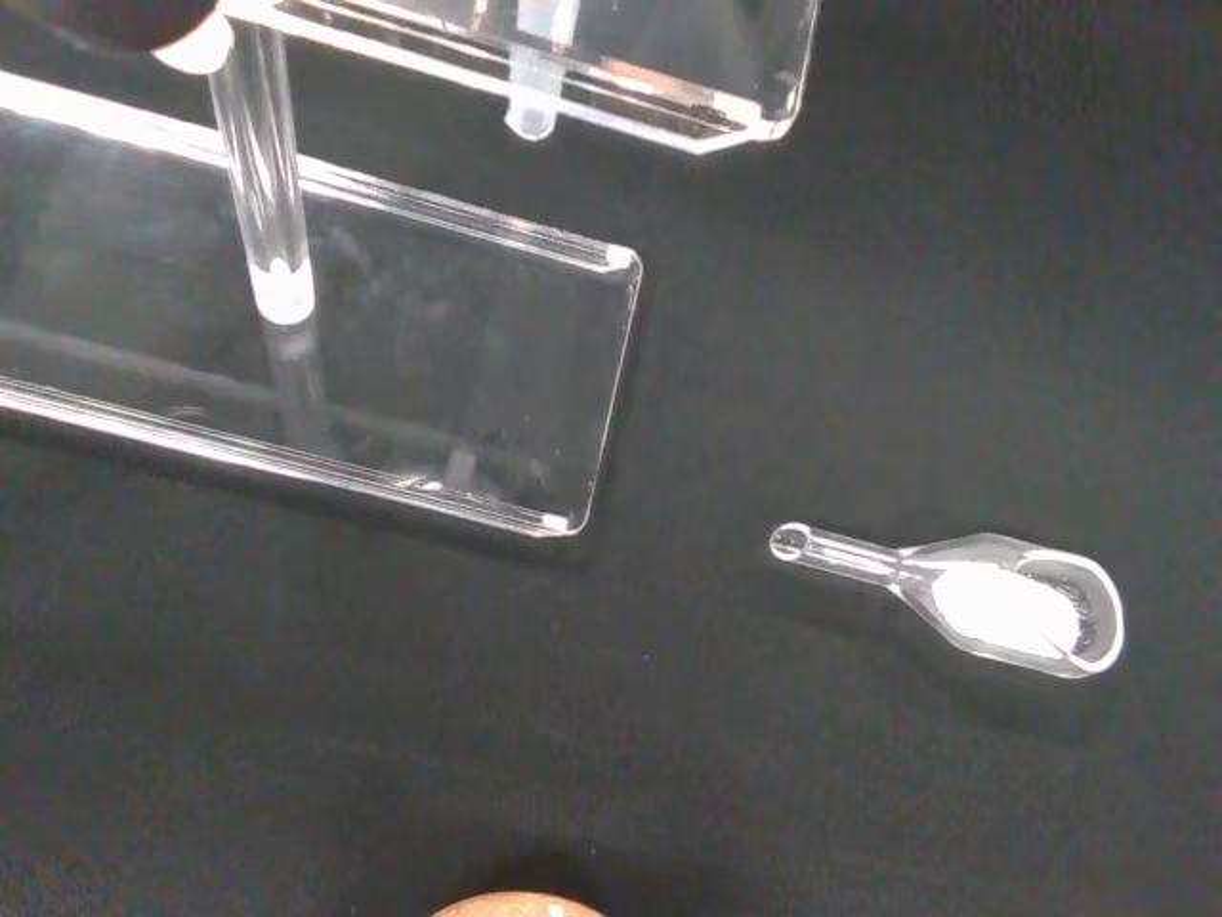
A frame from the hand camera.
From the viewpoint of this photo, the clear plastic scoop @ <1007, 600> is 0.345 m away.
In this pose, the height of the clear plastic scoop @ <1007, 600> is 0.018 m.
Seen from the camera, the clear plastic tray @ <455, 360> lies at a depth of 0.350 m.
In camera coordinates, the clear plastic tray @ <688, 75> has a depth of 0.173 m.
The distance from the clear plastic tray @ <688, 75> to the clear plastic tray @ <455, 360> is 0.188 m.
